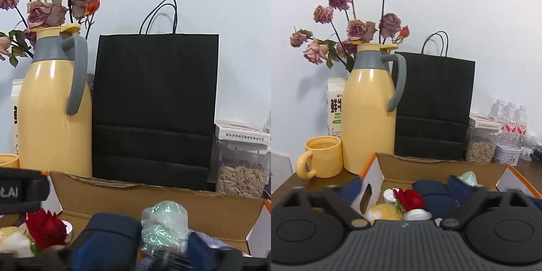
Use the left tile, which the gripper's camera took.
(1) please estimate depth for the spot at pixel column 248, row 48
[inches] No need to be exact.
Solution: roughly 20 inches
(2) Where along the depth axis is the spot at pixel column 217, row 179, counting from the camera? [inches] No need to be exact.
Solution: roughly 18 inches
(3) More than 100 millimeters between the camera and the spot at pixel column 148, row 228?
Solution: yes
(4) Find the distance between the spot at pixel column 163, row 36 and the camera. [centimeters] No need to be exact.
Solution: roughly 45 centimeters
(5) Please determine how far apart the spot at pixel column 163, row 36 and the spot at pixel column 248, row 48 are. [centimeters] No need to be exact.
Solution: roughly 22 centimeters
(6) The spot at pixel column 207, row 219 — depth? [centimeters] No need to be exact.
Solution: roughly 30 centimeters
